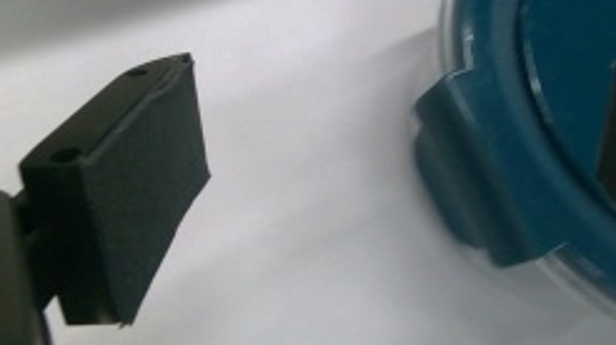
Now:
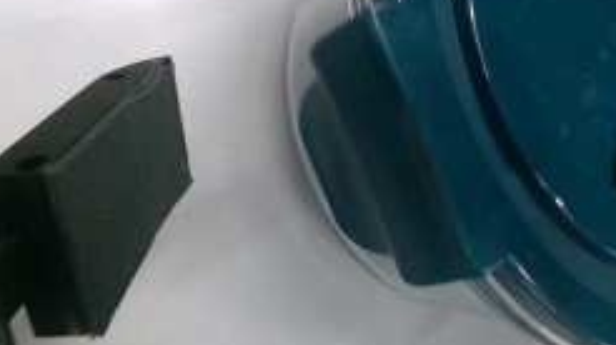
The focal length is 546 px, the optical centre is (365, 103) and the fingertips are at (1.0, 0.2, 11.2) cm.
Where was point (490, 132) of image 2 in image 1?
[559, 156]
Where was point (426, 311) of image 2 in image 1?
[552, 312]
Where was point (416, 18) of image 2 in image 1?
[483, 78]
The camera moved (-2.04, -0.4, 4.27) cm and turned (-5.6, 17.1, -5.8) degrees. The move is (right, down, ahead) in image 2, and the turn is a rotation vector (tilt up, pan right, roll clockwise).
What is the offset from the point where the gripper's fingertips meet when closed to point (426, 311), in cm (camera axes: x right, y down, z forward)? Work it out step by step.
In image 1: (552, 312)
Lens distortion: small
Corrected for the turn = (552, 312) rotated by (5.6, -17.1, 5.8) degrees = (362, 253)
Parallax in x = 362 − 426 = -64 px
Pixels from centre = 362 − 365 = -3 px
Depth = (focal length × move right − pixels from centre × move ahead) / parallax = (546 × (-2.04) − (-3) × 4.27) / (-64) = (-1113.84 − (-12.81)) / (-64) = -1101.03 / (-64) = 17.2 cm
Right of the camera = (x − centre x) × depth / focal length = (426 − 365) × 17.2 / 546 = 1.9 cm
Down from the camera = (y − centre y) × depth / focal length = (311 − 103) × 17.2 / 546 = 6.6 cm
From the fingertips = (right, down, depth) − fingertips = (1.9, 6.6, 17.2) − (1.0, 0.2, 11.2) = (0.9, 6.4, 6.0) cm
If I closed now, would that point be between the fingertips? no
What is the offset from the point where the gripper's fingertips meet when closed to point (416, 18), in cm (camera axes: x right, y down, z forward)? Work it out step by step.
In image 1: (483, 78)
Lens distortion: small
Corrected for the turn = (483, 78) rotated by (5.6, -17.1, 5.8) degrees = (323, 29)
Parallax in x = 323 − 416 = -93 px
Pixels from centre = 323 − 365 = -42 px
Depth = (focal length × move right − pixels from centre × move ahead) / parallax = (546 × (-2.04) − (-42) × 4.27) / (-93) = (-1113.84 − (-179.34)) / (-93) = -934.5 / (-93) = 10.0 cm
Right of the camera = (x − centre x) × depth / focal length = (416 − 365) × 10.0 / 546 = 0.9 cm
Down from the camera = (y − centre y) × depth / focal length = (18 − 103) × 10.0 / 546 = -1.6 cm
From the fingertips = (right, down, depth) − fingertips = (0.9, -1.6, 10.0) − (1.0, 0.2, 11.2) = (-0.1, -1.8, -1.2) cm
If I closed now, would that point be between the fingertips? no
